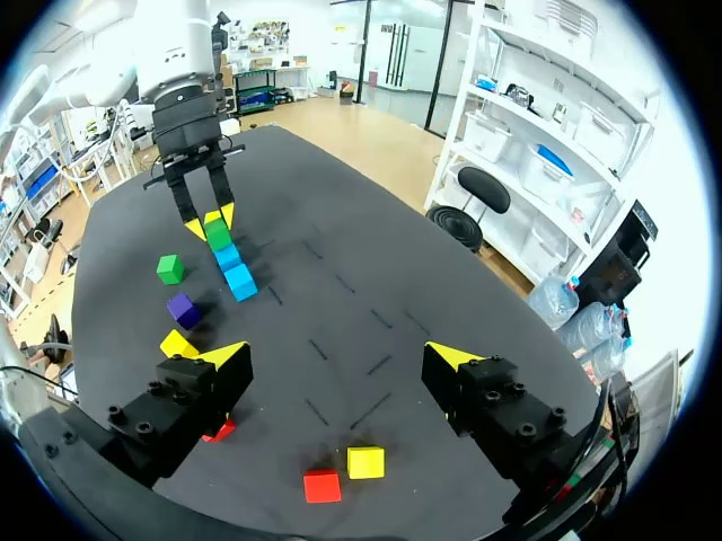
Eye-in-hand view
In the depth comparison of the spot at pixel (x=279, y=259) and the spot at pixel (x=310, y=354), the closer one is the spot at pixel (x=310, y=354).
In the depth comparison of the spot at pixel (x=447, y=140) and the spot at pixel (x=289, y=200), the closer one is the spot at pixel (x=289, y=200).
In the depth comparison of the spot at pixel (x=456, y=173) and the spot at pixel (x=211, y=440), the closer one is the spot at pixel (x=211, y=440).
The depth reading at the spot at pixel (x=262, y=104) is 311.5 centimeters.
